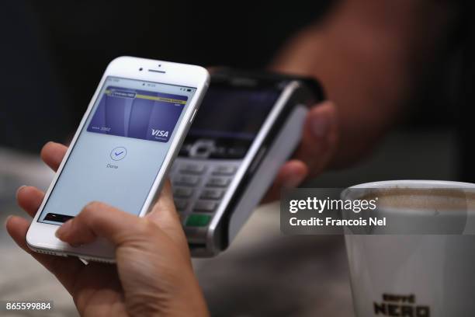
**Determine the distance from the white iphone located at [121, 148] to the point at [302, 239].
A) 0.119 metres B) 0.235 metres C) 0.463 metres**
B

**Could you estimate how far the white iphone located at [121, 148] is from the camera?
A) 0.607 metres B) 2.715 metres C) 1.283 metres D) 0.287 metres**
A

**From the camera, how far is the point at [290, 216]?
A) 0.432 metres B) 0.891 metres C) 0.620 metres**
C

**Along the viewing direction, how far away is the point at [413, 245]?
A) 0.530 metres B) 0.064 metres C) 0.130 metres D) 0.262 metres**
A

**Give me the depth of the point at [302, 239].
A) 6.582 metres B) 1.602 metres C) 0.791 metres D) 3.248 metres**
C

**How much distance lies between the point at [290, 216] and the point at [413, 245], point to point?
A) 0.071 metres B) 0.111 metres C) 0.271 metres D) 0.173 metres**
B

